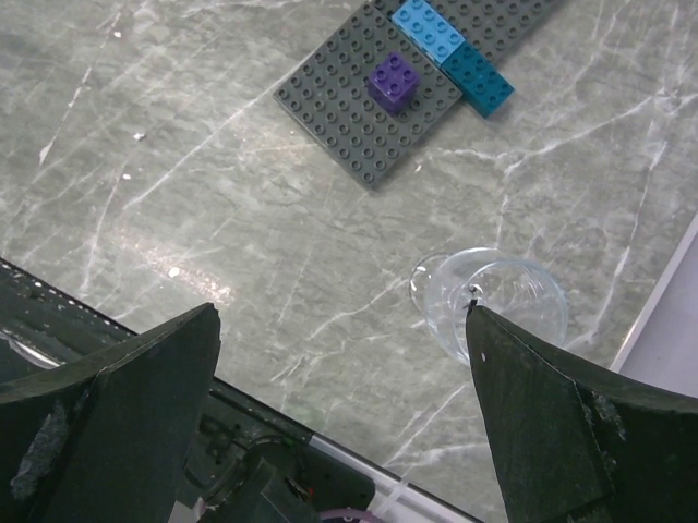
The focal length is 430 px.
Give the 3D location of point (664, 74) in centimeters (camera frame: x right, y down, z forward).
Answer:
(30.2, -18.1, 41.7)

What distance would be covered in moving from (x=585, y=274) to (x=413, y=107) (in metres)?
0.233

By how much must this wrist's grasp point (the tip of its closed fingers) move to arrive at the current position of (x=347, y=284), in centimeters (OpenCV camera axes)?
(-0.4, 0.7, 27.5)

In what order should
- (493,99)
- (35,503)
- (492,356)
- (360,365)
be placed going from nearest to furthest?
(35,503) → (492,356) → (493,99) → (360,365)

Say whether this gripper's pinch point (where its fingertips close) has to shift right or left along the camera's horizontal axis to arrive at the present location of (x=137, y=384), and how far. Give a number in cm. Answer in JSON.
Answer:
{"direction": "left", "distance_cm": 4.3}

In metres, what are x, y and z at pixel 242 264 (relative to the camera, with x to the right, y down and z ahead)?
(-0.113, 0.005, 0.425)

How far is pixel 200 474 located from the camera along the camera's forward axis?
0.423 metres

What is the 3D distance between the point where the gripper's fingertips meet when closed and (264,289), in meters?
0.290

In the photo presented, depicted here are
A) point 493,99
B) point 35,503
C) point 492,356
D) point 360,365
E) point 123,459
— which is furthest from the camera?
point 360,365

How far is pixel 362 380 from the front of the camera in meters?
0.425

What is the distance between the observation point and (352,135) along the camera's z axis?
401 millimetres

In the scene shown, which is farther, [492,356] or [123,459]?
[492,356]

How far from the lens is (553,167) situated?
42.0 centimetres

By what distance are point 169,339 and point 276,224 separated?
1.053ft

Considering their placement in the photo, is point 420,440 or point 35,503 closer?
point 35,503

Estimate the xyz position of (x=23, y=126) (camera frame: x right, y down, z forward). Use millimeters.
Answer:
(-336, -133, 428)

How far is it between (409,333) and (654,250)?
256 millimetres

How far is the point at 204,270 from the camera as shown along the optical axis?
16.78 inches

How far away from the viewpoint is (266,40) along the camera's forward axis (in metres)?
0.422

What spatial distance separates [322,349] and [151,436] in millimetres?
329

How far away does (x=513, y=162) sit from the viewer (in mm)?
420

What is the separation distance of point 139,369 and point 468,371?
376 millimetres

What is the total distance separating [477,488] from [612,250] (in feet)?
0.895

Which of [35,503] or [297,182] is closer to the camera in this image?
[35,503]

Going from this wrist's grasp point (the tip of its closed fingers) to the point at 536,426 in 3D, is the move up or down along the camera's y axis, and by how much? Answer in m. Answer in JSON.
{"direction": "down", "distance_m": 0.017}

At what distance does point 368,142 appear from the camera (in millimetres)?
402

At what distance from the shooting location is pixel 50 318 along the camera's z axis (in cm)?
42.8
